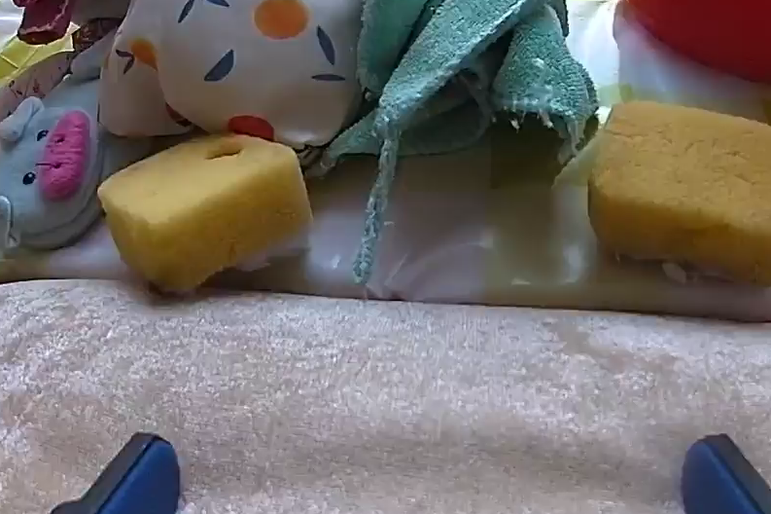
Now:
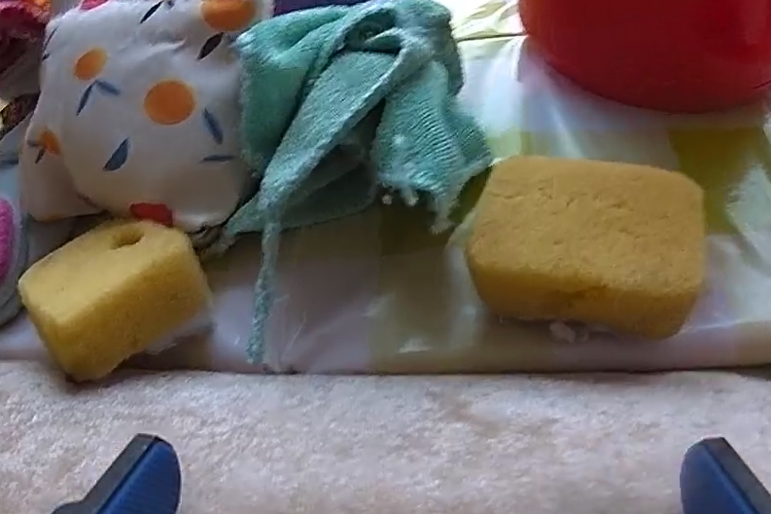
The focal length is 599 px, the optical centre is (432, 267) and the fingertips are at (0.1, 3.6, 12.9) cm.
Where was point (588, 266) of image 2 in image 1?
[711, 205]
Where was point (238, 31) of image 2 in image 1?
out of view
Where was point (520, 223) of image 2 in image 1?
[642, 161]
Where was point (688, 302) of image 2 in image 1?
out of view
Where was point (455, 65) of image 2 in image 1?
[563, 14]
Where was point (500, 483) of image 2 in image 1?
[629, 423]
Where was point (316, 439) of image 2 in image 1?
[436, 365]
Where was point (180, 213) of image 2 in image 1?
[282, 131]
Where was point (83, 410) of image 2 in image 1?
[166, 327]
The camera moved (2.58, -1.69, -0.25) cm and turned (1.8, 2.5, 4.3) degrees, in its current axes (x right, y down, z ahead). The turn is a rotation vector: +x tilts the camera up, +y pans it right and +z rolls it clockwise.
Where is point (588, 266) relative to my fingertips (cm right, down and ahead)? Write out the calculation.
In image 1: (711, 205)
Lens distortion: too large to triangulate
Depth by eye ≈ 15.6 cm
Right of the camera = (x - centre x) · depth / focal length = (588 - 432) · 15.6 / 599 = 4.1 cm
Down from the camera = (y - centre y) · depth / focal length = (266 - 267) · 15.6 / 599 = 0.0 cm
Offset = (right, down, depth) - fingertips = (4.1, 0.0, 15.6) - (0.1, 3.6, 12.9) = (4.0, -3.6, 2.7) cm
Between the fingers? no
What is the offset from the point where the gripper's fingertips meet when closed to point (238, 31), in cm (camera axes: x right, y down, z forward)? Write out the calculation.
In image 1: out of view, so can't triangulate
Depth by eye ≈ 19.3 cm
Right of the camera ≈ -6.9 cm
Down from the camera ≈ -8.4 cm
Offset = (right, down, depth) - fingertips = (-6.9, -8.4, 19.3) - (0.1, 3.6, 12.9) = (-7.0, -12.0, 6.4) cm
Between the fingers? no
